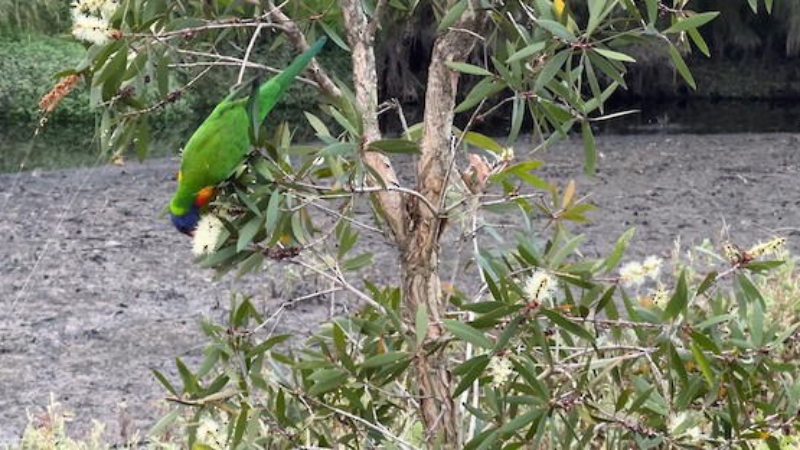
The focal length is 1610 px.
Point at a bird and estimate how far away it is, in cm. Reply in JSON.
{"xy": [225, 143], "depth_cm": 177.7}
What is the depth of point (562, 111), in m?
1.717
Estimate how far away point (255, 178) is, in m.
1.762
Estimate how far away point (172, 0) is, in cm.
178.4
